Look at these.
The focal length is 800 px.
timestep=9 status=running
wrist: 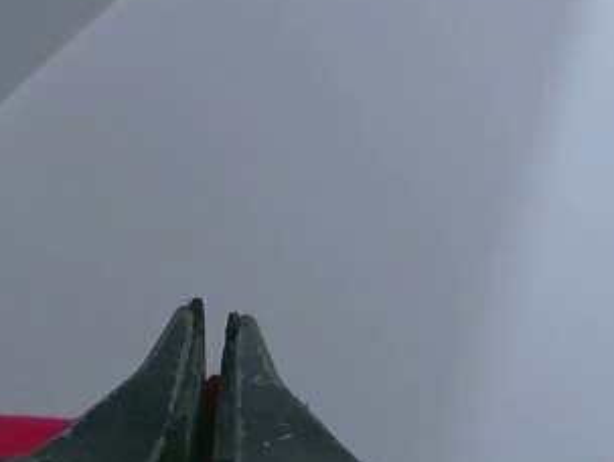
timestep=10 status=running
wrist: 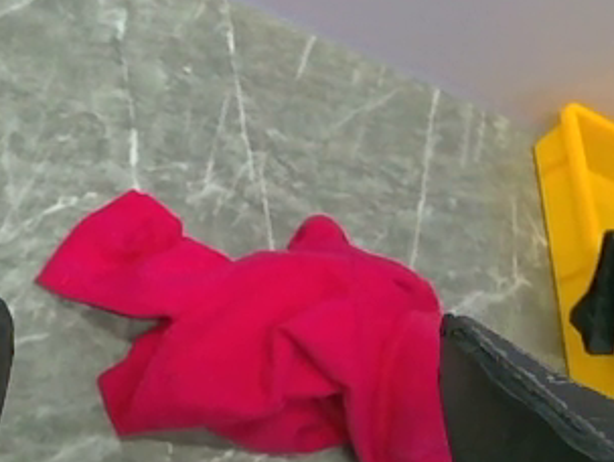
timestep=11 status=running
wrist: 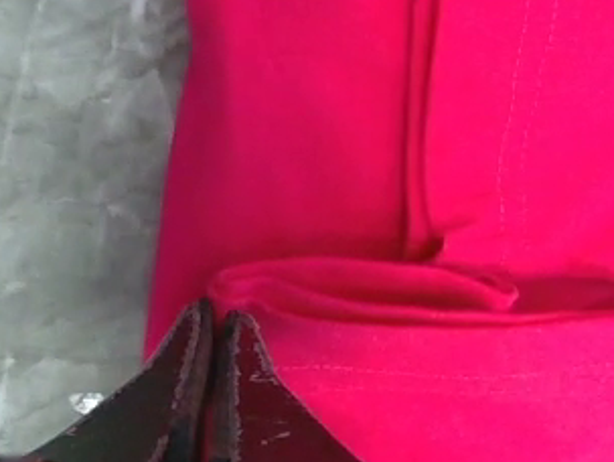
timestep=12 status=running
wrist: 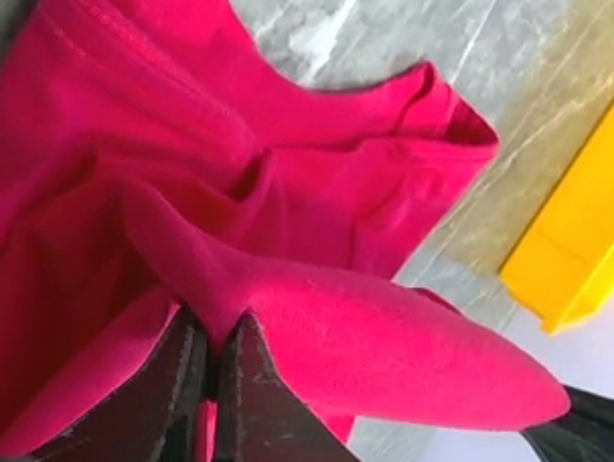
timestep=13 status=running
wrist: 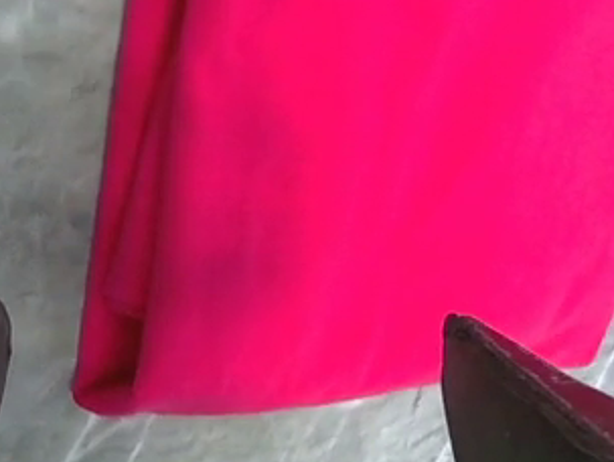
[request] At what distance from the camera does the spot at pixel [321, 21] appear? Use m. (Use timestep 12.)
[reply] Approximately 0.239m.
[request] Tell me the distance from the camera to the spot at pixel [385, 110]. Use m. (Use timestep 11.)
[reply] Roughly 0.158m.
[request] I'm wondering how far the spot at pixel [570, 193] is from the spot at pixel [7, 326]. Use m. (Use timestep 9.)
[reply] They're about 0.510m apart.
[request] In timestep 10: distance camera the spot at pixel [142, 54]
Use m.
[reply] Approximately 0.606m.
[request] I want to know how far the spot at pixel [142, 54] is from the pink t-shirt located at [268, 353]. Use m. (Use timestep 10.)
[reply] Approximately 0.268m.
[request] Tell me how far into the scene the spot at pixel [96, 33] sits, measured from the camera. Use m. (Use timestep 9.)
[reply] Close to 0.700m.
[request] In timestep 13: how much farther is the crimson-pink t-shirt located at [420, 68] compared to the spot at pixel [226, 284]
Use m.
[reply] Just about 0.034m.
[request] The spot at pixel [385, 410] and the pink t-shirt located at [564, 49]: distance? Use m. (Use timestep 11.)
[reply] They're about 0.088m apart.
